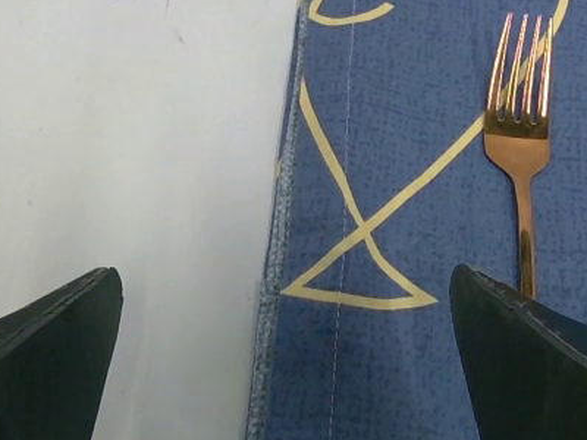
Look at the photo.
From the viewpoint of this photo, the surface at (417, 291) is 7.4 inches away.
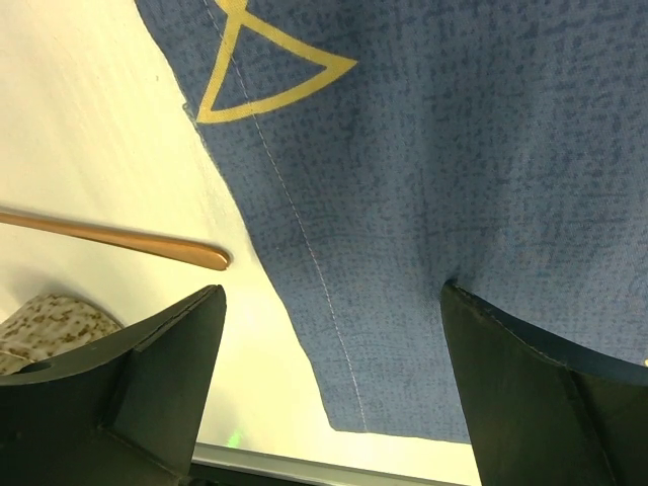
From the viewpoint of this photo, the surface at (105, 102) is 5.1 inches away.
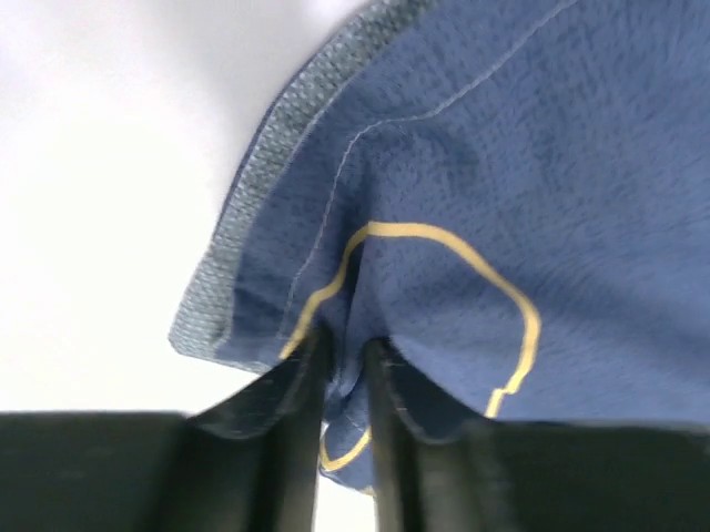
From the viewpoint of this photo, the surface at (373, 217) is 5.1 inches away.
